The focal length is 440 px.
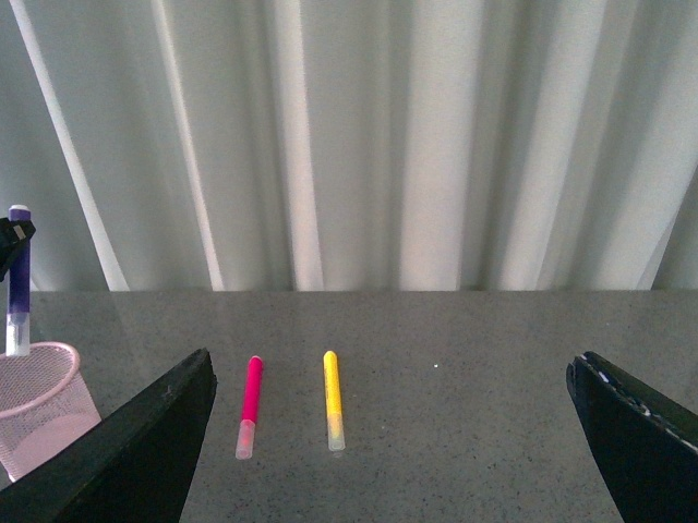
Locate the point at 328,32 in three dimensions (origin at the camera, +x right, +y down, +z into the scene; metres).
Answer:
(-0.023, -0.266, 0.488)

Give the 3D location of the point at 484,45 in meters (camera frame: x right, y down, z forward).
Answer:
(0.156, -0.256, 0.498)

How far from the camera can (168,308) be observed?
0.64 metres

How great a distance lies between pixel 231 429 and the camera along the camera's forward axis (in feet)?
1.45

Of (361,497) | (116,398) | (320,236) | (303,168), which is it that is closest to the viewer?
(361,497)

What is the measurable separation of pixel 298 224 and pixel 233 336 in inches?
6.94

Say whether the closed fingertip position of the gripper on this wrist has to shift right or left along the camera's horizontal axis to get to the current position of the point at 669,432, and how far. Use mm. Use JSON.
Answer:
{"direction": "right", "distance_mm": 45}

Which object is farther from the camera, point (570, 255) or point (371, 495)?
point (570, 255)

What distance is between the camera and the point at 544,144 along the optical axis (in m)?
0.55

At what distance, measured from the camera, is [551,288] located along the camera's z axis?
0.69 meters

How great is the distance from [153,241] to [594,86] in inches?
25.50

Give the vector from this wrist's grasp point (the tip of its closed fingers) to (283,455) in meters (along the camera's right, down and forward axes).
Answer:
(-0.071, 0.159, 0.313)

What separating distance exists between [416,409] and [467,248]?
29.0 cm

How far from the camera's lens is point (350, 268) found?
673 millimetres

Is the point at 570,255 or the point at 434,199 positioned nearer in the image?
the point at 434,199

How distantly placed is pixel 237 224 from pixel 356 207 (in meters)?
0.18

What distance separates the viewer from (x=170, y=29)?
0.48 m

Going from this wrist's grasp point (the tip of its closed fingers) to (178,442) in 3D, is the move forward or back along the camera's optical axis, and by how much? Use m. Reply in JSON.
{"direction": "back", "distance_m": 0.017}

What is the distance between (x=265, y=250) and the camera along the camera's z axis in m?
0.68

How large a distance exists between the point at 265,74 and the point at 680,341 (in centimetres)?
63.2

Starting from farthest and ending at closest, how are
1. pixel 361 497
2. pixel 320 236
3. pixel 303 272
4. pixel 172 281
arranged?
pixel 172 281
pixel 303 272
pixel 320 236
pixel 361 497

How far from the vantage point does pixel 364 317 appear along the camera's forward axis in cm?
61.0

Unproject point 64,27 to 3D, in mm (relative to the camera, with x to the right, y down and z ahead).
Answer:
(-322, -271, 487)

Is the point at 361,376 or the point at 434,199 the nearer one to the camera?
the point at 361,376

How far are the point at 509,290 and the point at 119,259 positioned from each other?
60.1 centimetres

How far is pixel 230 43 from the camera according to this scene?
1.718 feet

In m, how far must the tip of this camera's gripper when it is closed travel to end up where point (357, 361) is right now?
0.44
